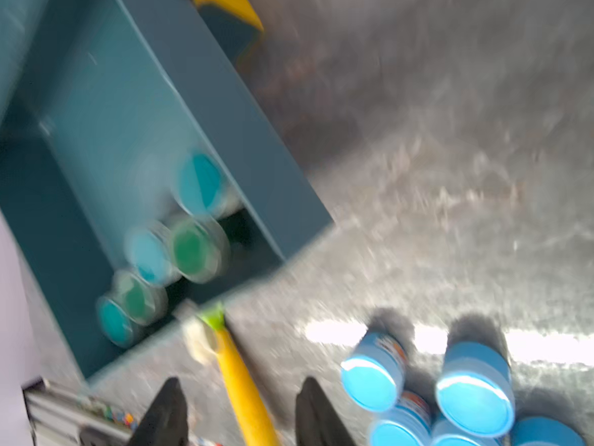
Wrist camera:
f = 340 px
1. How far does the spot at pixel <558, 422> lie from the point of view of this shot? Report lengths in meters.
about 0.208 m
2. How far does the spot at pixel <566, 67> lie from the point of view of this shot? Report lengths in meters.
about 0.184 m
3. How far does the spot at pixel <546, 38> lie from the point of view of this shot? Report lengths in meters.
about 0.185 m
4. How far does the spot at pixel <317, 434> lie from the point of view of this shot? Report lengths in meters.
about 0.079 m
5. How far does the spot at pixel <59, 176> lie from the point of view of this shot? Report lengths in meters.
about 0.246 m
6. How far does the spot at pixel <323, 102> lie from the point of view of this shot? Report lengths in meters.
about 0.236 m
